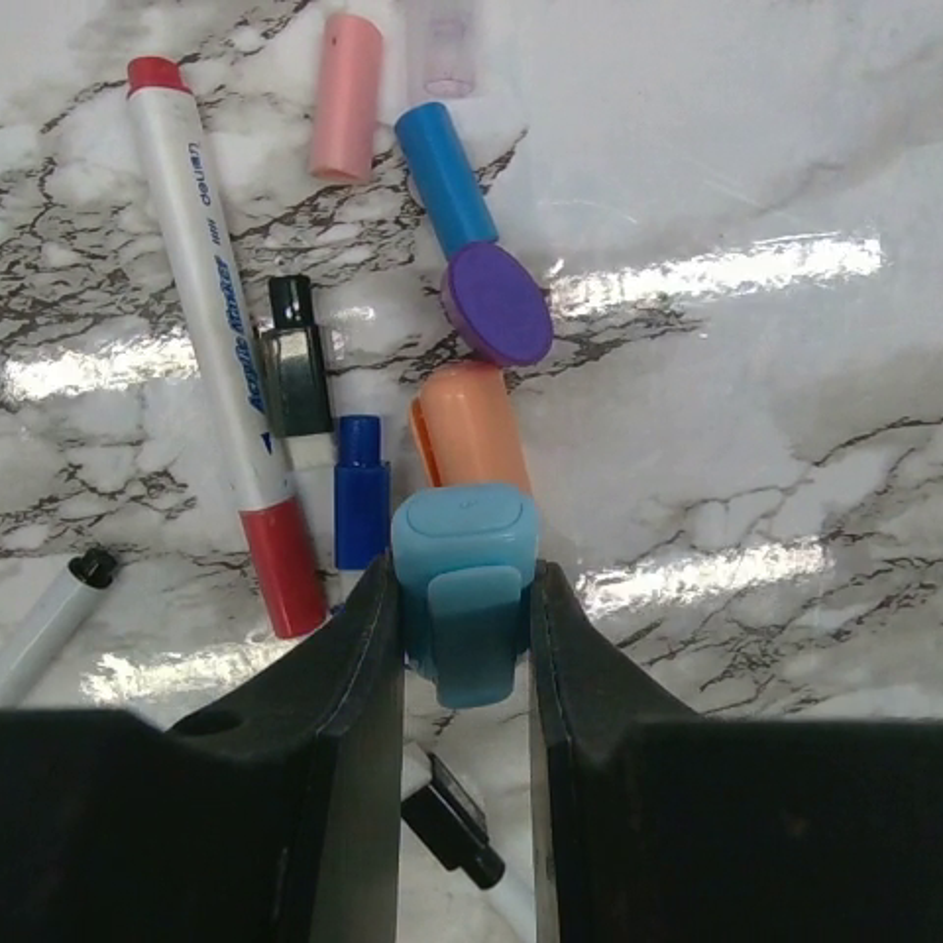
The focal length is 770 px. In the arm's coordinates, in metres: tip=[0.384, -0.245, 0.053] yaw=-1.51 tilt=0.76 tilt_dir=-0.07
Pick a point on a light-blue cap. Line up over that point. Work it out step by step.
Light-blue cap: pixel (464, 549)
Spot straight below the gripper: (475, 577)
Error right in the image: about -0.004 m
Error up in the image: about 0.011 m
Image right, in the arm's axes = (cos(yaw), sin(yaw)) = (cos(-1.51), sin(-1.51)) = (0.061, -0.998)
Image up, in the arm's axes = (-sin(yaw), cos(yaw)) = (0.998, 0.061)
Move = error right * image right + error up * image up = -0.004 * (0.061, -0.998) + 0.011 * (0.998, 0.061) = (0.011, 0.005) m
Target = tip + move = (0.384, -0.245) + (0.011, 0.005) = (0.395, -0.240) m
Distance to move = sqrt(0.011^2 + 0.005^2) = 0.012 m
Lined up before the move (within 0.02 m)? 0.012 < 0.02, so yes
